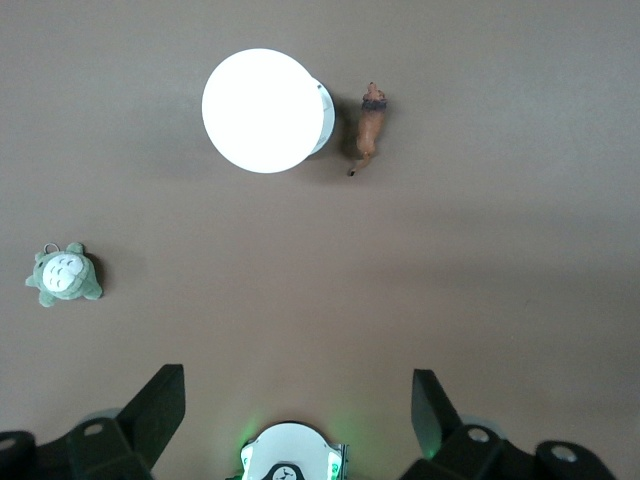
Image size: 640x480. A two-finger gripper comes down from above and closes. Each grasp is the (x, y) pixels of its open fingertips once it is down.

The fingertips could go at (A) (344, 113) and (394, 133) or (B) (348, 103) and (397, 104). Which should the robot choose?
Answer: B

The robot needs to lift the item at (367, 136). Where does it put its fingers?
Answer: [[348, 119], [393, 122]]

